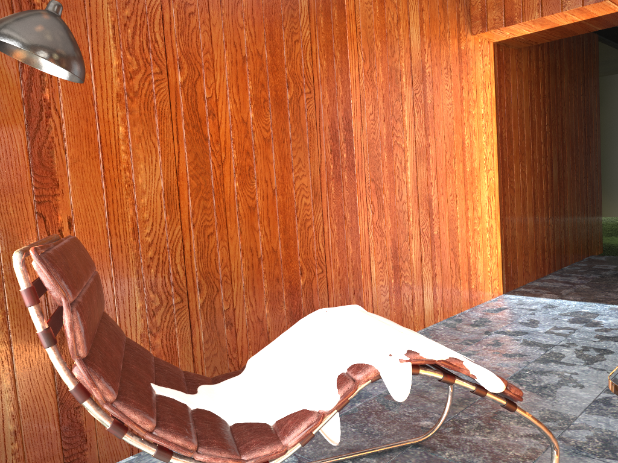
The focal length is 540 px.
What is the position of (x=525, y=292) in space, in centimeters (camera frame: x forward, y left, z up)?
(424, -171, -49)

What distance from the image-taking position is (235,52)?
92.0 inches

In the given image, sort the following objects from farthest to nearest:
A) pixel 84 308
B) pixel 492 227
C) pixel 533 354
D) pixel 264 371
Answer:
pixel 492 227 > pixel 533 354 > pixel 264 371 > pixel 84 308

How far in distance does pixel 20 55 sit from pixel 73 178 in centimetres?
45

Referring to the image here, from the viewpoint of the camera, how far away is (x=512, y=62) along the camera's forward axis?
14.1ft

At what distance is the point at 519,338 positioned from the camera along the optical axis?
3.10 meters

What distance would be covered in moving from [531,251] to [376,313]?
2203 mm

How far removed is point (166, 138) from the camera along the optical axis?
2101mm

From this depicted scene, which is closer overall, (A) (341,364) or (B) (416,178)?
(A) (341,364)

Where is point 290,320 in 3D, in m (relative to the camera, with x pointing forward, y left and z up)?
(2.59, 0.09, -0.43)

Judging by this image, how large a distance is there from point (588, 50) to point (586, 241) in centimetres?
200

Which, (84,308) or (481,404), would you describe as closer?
(84,308)

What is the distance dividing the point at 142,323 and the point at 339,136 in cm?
141

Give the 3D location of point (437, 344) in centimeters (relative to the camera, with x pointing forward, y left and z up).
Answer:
(149, -36, -32)

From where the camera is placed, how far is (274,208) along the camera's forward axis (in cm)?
251

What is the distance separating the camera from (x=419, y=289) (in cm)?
339

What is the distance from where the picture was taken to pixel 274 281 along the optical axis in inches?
99.0

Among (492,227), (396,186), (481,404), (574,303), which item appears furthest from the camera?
(492,227)

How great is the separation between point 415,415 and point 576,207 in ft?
13.3

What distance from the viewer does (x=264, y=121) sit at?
8.07 ft

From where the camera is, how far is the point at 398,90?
3.20 m

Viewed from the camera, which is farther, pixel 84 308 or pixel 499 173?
pixel 499 173

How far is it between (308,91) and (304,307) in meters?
1.07
